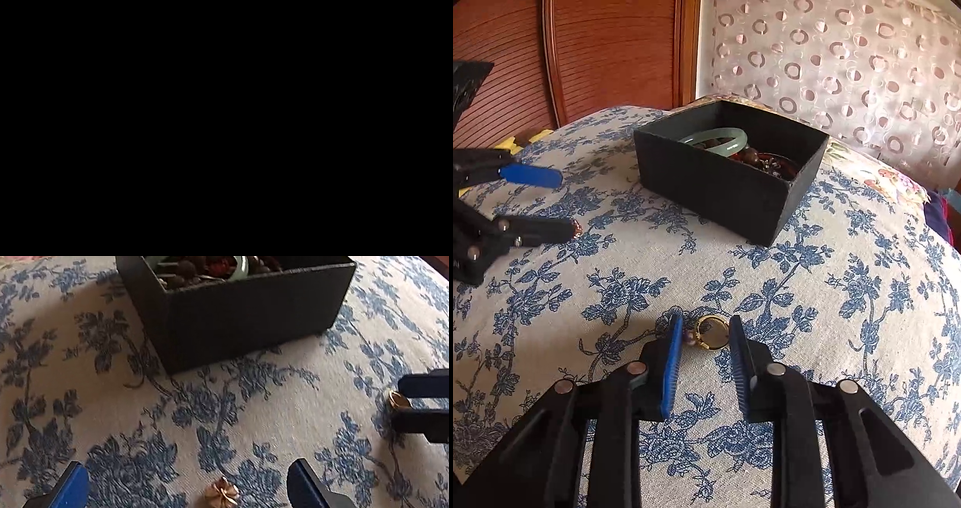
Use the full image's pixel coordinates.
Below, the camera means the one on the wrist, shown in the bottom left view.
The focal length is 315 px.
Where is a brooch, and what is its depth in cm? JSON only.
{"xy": [221, 495], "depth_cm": 13.0}
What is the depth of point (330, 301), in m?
0.183
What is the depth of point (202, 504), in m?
0.133
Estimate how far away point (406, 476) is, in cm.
13.9
